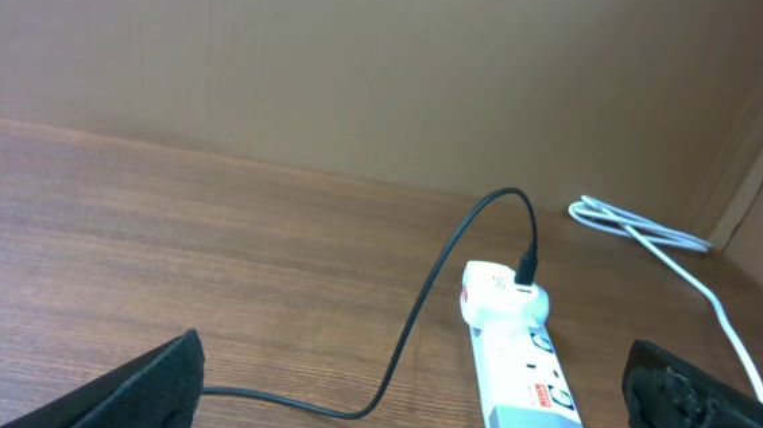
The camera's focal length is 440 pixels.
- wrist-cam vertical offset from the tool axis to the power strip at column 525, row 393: 0.173 m down
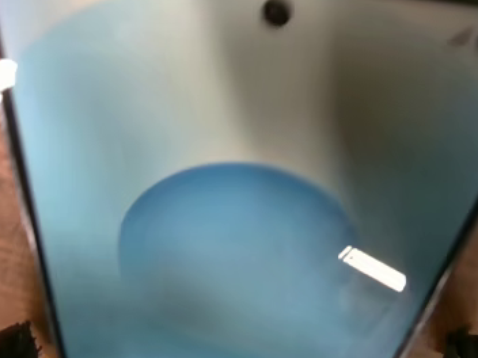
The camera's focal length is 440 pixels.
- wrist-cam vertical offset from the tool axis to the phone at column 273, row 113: 0.054 m up
